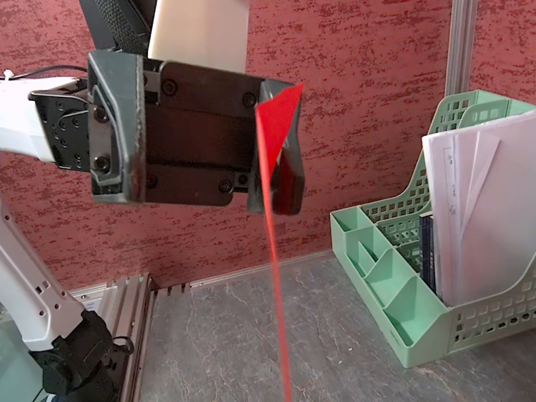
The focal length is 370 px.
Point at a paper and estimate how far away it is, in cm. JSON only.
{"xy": [501, 166], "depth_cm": 51.3}
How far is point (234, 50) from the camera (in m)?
0.20
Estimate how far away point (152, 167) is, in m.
0.19
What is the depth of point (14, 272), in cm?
43.7
